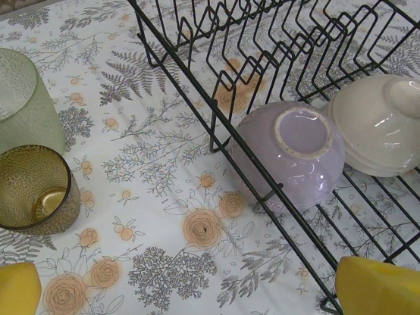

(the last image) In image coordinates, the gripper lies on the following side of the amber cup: right.
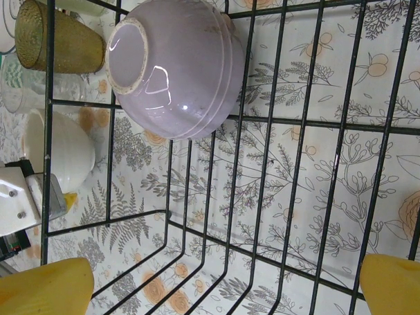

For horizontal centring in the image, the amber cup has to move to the right.
